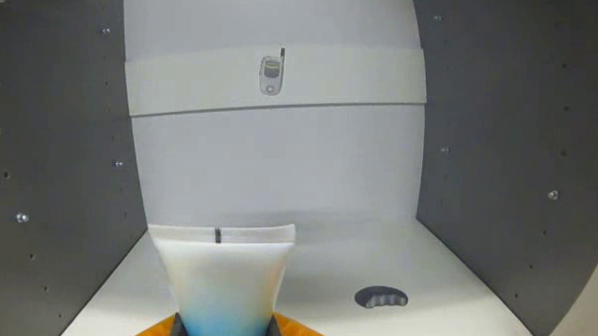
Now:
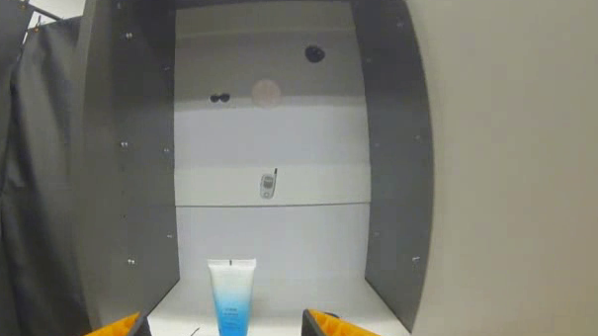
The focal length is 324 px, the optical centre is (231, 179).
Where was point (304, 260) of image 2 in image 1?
[332, 192]
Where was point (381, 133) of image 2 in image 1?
[440, 1]
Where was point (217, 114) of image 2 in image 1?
out of view
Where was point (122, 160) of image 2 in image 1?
[3, 28]
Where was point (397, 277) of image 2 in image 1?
[494, 221]
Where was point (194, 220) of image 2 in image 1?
[160, 138]
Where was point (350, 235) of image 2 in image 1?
[397, 154]
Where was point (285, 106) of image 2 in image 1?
out of view
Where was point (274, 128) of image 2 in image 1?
out of view
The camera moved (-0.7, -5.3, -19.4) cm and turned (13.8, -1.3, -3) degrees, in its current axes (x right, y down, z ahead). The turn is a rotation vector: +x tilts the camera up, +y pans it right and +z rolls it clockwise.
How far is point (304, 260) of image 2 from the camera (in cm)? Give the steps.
In image 1: (332, 192)
Lens distortion: too large to triangulate
Estimated depth ≈ 53.3 cm
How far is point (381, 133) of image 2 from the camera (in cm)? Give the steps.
In image 1: (440, 1)
Lens distortion: too large to triangulate
Estimated depth ≈ 44.9 cm
